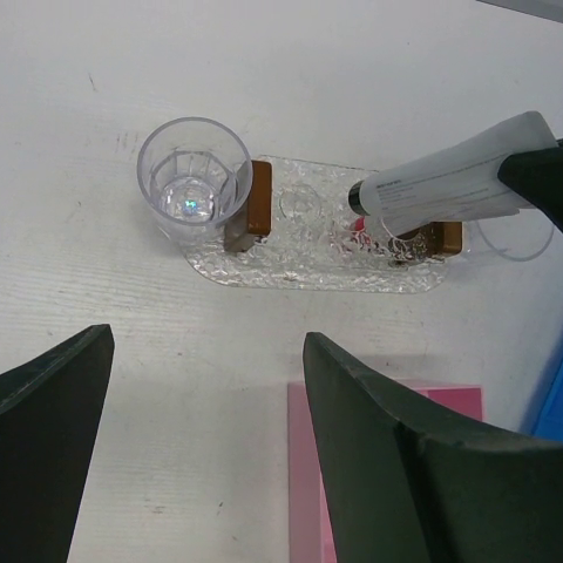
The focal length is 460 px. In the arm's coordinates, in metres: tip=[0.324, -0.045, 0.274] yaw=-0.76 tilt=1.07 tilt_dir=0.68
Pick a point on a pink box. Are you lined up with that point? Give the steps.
Pink box: pixel (311, 538)
Spot straight below the gripper: (149, 356)
Gap right in the image ≈ 0.127 m
Gap up in the image ≈ -0.141 m
Image right, in the arm's axes = (cos(yaw), sin(yaw)) = (cos(-0.76), sin(-0.76)) = (0.725, -0.689)
Image up, in the arm's axes = (-sin(yaw), cos(yaw)) = (0.689, 0.725)
Move = gap right · image right + gap up · image up = 0.127 · (0.725, -0.689) + (-0.141) · (0.689, 0.725) = (-0.005, -0.190) m
New position = tip + move = (0.324, -0.045) + (-0.005, -0.190) = (0.319, -0.235) m
Length of the move = √((-0.005)² + (-0.190)²) = 0.190 m
Lined up (within 0.02 m)? 0.190 ≥ 0.02, so no
